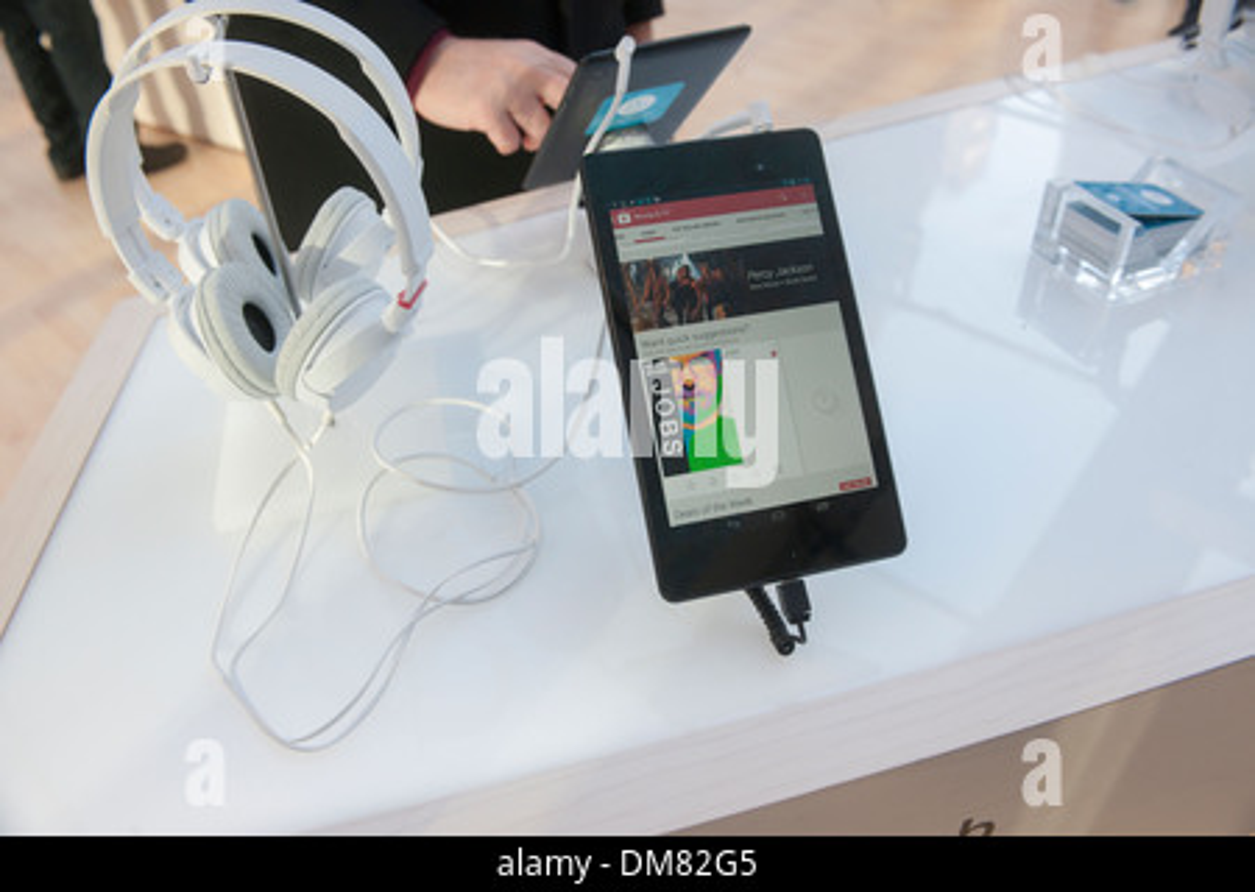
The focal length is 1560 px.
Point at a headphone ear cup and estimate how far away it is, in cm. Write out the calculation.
Position in the image: (244, 324)
Endpoints: (230, 263), (260, 397)
Apparent size = √((260 - 230)² + (397 - 263)²) = 137 px
True size ≈ 6.3 cm
Distance from the camera = focal length · true size / apparent size = 1560 · 6.3 / 137 = 71.7 cm
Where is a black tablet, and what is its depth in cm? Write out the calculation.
Position in the image: (740, 360)
Endpoints: (690, 143), (790, 578)
Apparent size = √((790 - 690)² + (578 - 143)²) = 446 px
True size ≈ 19.8 cm
Distance from the camera = focal length · true size / apparent size = 1560 · 19.8 / 446 = 69.3 cm
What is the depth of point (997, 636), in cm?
67.5
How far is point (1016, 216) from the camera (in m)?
0.90
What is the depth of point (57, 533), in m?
0.76
